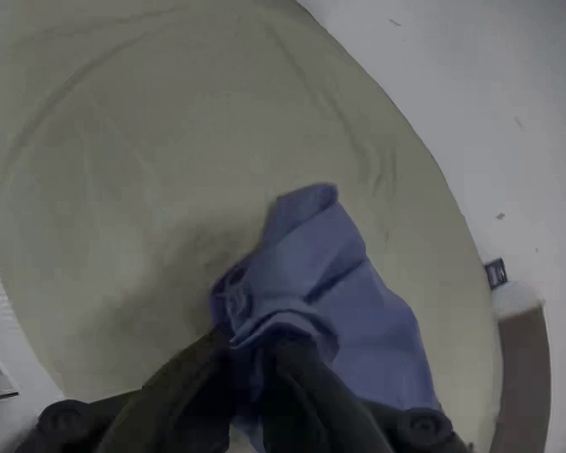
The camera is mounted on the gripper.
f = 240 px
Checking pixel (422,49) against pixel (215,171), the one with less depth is pixel (215,171).
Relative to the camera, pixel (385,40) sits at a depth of 0.780 metres.
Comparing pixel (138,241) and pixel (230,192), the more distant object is pixel (230,192).
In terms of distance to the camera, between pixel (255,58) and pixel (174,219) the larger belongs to pixel (255,58).
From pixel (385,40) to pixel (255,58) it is 0.913 metres.
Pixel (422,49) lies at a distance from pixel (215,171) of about 1.110 metres.
